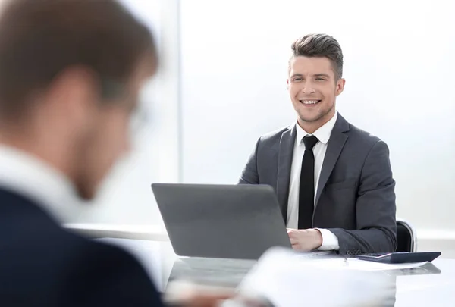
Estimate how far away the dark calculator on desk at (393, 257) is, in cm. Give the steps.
Endpoints: (355, 257), (439, 256)
Physical size ≈ 29.6 cm
Size in pixels = √((439 - 355)² + (257 - 256)²) = 84 px
Focal length ≈ 640 px
Distance from the camera = focal length · physical size / size in pixels = 640 · 29.6 / 84 = 225.5 cm
